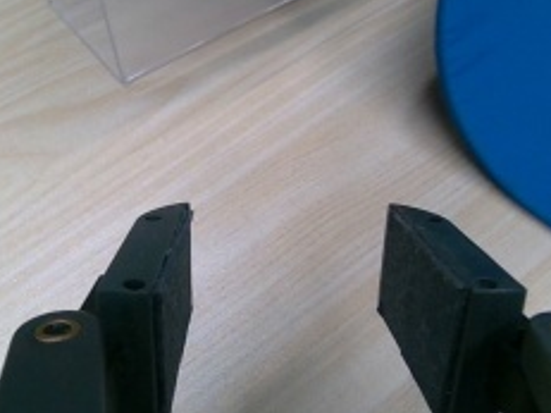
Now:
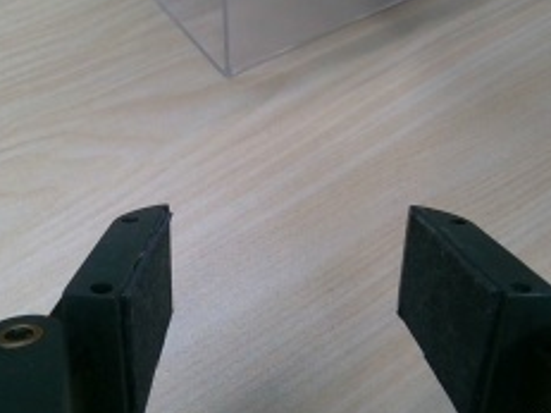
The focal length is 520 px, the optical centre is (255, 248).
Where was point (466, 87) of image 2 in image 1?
[366, 79]
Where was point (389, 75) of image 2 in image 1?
[290, 71]
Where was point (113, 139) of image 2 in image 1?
[4, 157]
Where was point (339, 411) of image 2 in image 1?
out of view
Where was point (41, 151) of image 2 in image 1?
out of view
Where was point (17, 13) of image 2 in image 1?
out of view
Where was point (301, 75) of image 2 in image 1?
[200, 77]
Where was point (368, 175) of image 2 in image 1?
[265, 176]
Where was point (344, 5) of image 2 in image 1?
[239, 3]
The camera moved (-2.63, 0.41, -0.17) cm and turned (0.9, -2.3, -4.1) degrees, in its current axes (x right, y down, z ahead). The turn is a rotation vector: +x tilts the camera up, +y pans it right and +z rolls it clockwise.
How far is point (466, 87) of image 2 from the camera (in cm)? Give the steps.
Same point in image 1: (366, 79)
Lens distortion: small
Corrected for the turn = (366, 79) rotated by (-0.9, 2.3, 4.1) degrees = (399, 95)
Parallax in x = 399 - 466 = -67 px
Pixels from centre = 399 - 255 = 144 px
Depth = (focal length * move right - pixels from centre * move ahead) / parallax = (520 * (-2.63) - 144 * (-0.17)) / (-67) = (-1367.6 - (-24.48)) / (-67) = -1343.12 / (-67) = 20.0 cm
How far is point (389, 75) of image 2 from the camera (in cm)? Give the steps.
Same point in image 1: (290, 71)
Lens distortion: small
Corrected for the turn = (290, 71) rotated by (-0.9, 2.3, 4.1) degrees = (323, 83)
Parallax in x = 323 - 389 = -66 px
Pixels from centre = 323 - 255 = 68 px
Depth = (focal length * move right - pixels from centre * move ahead) / parallax = (520 * (-2.63) - 68 * (-0.17)) / (-66) = (-1367.6 - (-11.56)) / (-66) = -1356.04 / (-66) = 20.5 cm
